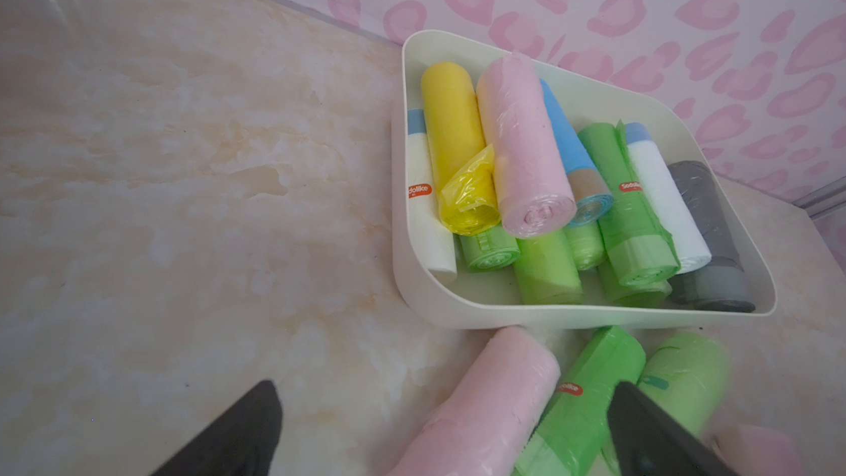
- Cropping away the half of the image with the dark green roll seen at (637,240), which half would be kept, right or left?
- Left.
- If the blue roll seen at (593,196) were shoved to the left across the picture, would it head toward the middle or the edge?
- The middle.
